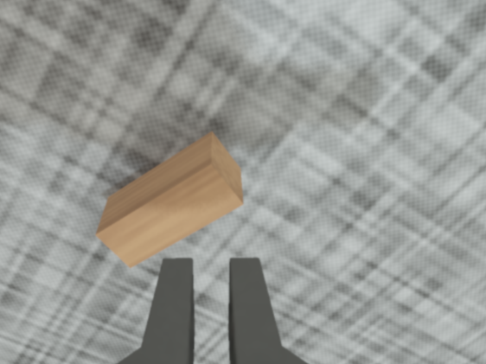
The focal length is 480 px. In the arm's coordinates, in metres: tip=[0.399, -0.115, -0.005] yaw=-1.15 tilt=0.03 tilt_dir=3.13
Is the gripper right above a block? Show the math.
Block: pixel (171, 201)
Where the gripper would land: (213, 171)
Error right in the picture ≈ -0.015 m
Error up in the picture ≈ -0.013 m
Picture right, in the arm's axes = (cos(yaw), sin(yaw)) = (cos(-1.15), sin(-1.15)) = (0.408, -0.913)
Picture up, in the arm's axes = (-sin(yaw), cos(yaw)) = (0.913, 0.408)
Move = error right × picture right + error up × picture up = -0.015 × (0.408, -0.913) + (-0.013) × (0.913, 0.408) = (-0.018, 0.008) m
Target = tip + move = (0.399, -0.115) + (-0.018, 0.008) = (0.381, -0.107) m
Distance to move = √((-0.018)² + 0.008²) = 0.01970 m
Lined up (within 0.02 m)? 0.01970 < 0.02, so yes
